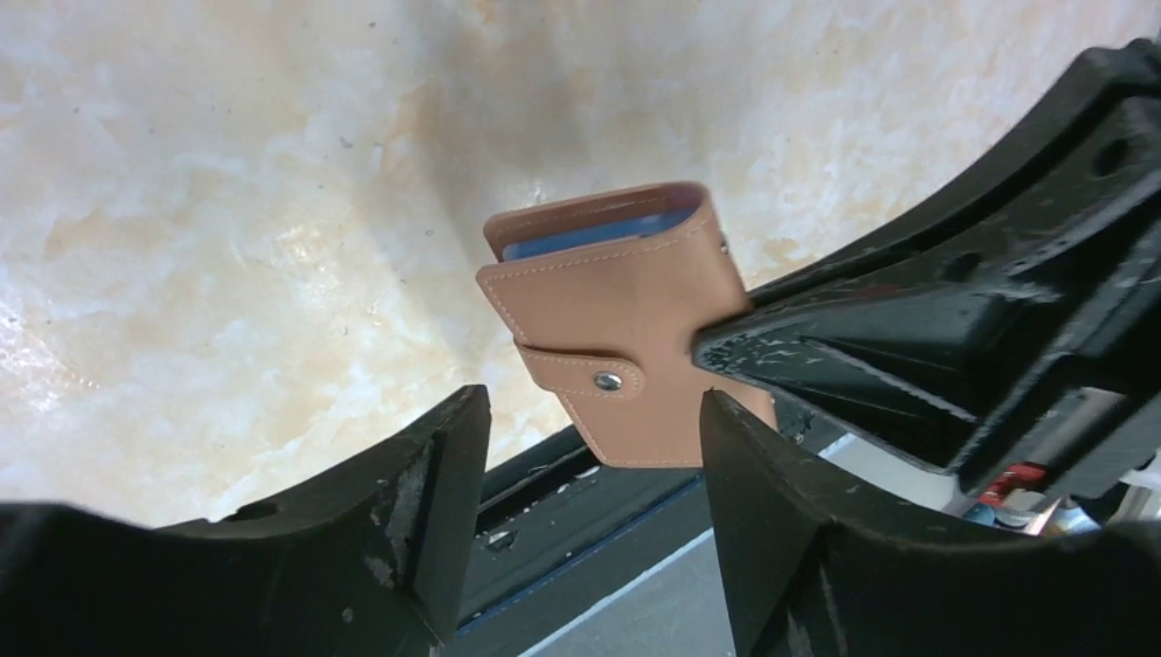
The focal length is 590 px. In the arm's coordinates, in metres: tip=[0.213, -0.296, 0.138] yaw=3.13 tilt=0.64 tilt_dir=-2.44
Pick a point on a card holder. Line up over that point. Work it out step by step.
Card holder: pixel (603, 304)
Where the gripper would land: (501, 315)
Error right in the picture ≈ 0.025 m
Error up in the picture ≈ 0.008 m
Picture right, in the arm's axes = (cos(yaw), sin(yaw)) = (cos(3.13), sin(3.13)) = (-1.000, 0.012)
Picture up, in the arm's axes = (-sin(yaw), cos(yaw)) = (-0.012, -1.000)
Move = error right · picture right + error up · picture up = 0.025 · (-1.000, 0.012) + 0.008 · (-0.012, -1.000) = (-0.025, -0.008) m
New position = tip + move = (0.213, -0.296) + (-0.025, -0.008) = (0.188, -0.304) m
Distance to move = √((-0.025)² + (-0.008)²) = 0.026 m
Lined up before moving (within 0.02 m)? 0.026 ≥ 0.02, so no
